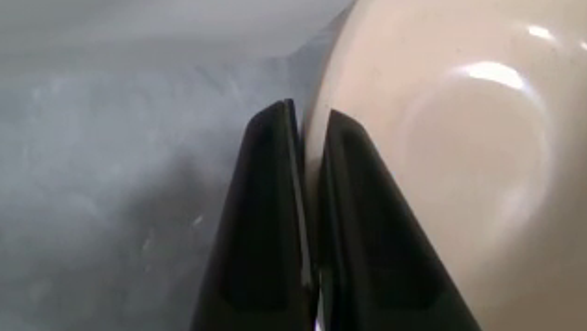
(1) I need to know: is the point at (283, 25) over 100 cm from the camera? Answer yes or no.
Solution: no
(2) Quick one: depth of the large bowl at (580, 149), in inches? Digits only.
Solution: 7.2
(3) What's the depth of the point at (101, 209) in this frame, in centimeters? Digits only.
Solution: 73.3
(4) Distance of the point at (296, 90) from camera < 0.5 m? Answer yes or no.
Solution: no
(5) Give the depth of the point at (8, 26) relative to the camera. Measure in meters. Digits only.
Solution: 0.420
